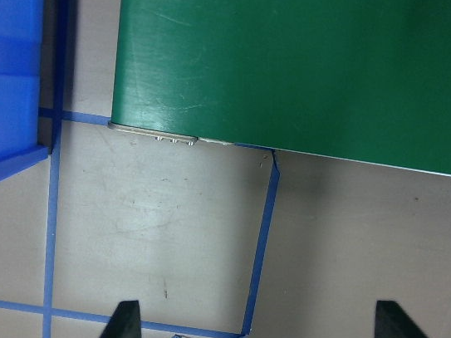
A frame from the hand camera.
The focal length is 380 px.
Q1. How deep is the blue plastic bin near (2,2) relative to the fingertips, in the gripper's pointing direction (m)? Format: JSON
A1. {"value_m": 0.169}

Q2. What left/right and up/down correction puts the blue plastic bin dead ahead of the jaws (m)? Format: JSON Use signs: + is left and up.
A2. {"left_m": 0.198, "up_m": 0.177}

